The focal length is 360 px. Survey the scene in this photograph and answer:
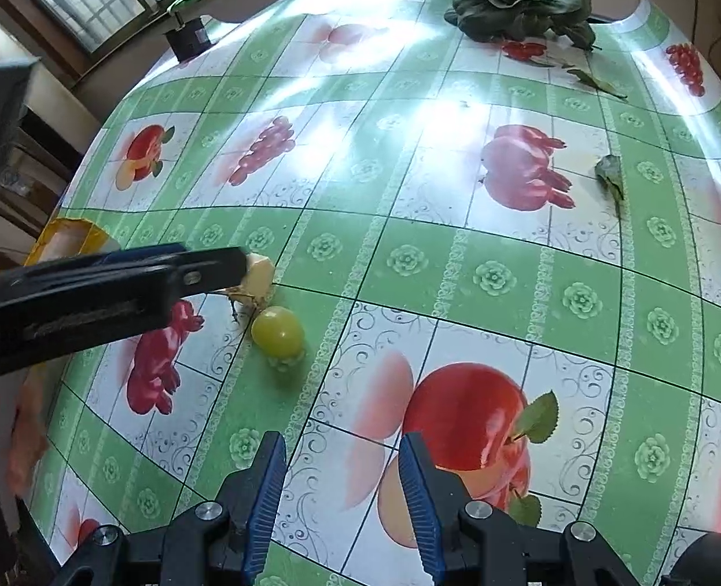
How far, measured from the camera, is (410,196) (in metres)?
0.22

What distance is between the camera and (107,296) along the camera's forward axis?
0.08 m

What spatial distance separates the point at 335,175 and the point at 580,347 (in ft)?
0.63

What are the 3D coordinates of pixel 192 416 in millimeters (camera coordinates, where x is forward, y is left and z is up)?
(190, 102, -73)

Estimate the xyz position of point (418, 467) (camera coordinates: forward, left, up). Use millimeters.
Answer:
(91, -17, -48)

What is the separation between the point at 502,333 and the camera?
0.17 metres

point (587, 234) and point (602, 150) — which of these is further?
point (602, 150)

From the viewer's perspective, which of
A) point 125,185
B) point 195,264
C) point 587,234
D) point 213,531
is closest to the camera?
point 213,531

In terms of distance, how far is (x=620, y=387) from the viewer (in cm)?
13.5

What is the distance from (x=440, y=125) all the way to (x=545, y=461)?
234 mm

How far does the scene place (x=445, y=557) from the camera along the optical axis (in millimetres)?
59

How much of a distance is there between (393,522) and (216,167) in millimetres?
322

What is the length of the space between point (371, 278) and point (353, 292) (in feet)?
0.04

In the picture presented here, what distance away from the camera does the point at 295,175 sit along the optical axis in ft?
0.86

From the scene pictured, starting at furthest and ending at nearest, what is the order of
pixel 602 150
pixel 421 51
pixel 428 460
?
1. pixel 421 51
2. pixel 602 150
3. pixel 428 460

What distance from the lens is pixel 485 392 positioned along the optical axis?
6.09 inches

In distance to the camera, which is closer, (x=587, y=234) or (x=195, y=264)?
(x=195, y=264)

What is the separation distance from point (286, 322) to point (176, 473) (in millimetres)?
117

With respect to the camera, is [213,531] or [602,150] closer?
[213,531]

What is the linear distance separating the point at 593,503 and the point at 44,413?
17.10 inches

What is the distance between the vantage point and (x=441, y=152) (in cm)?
23.3

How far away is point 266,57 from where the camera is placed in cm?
36.1

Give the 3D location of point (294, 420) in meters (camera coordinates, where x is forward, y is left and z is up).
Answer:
(0.173, 0.034, -0.065)
